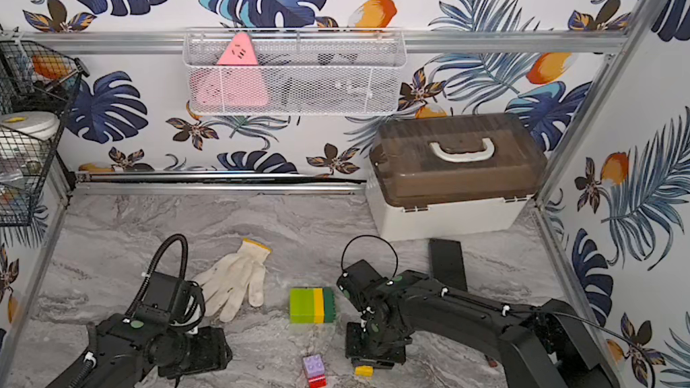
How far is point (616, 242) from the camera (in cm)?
100.4
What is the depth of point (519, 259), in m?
1.12
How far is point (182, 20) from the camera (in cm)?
93.8
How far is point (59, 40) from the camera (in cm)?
96.1
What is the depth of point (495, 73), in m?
1.02
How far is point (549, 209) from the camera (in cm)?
125.9
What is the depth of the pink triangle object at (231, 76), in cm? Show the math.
Edge pixels: (231, 41), (231, 110)
Actual span ≈ 11.9 cm
Span in pixels = 110 - 41 = 69 px
Focal length ≈ 500 px
Distance from the camera = focal length × actual span / span in pixels = 500 × 11.9 / 69 = 86.2 cm
